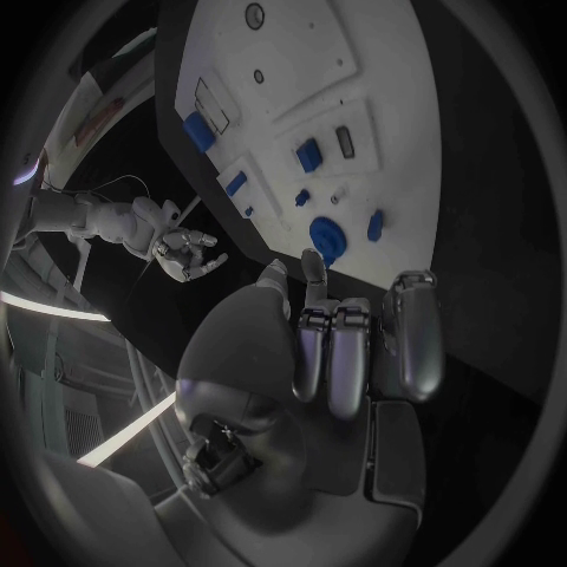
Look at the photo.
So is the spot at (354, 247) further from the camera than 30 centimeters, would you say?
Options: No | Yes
No
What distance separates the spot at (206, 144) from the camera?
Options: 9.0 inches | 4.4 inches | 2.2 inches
9.0 inches
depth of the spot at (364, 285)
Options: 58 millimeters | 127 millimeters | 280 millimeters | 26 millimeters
280 millimeters
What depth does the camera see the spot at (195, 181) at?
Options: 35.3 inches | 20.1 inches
20.1 inches
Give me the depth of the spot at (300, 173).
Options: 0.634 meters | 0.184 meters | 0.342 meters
0.184 meters
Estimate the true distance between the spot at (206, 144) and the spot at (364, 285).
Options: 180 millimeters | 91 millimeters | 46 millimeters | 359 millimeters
359 millimeters
